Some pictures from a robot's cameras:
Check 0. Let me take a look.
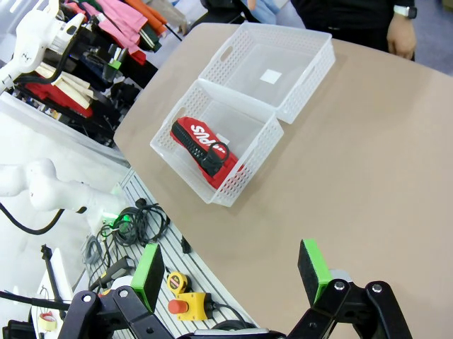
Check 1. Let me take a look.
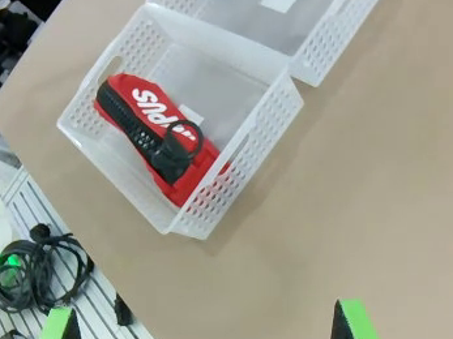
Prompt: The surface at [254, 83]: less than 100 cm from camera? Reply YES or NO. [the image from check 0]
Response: YES

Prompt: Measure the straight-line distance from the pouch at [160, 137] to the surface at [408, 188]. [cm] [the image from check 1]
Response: Approximately 24.9 cm.

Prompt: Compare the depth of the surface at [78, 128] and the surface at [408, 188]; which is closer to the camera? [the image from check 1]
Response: The surface at [408, 188], by the look of it.

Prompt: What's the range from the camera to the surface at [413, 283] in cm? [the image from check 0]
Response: I'd say 28.8 cm.

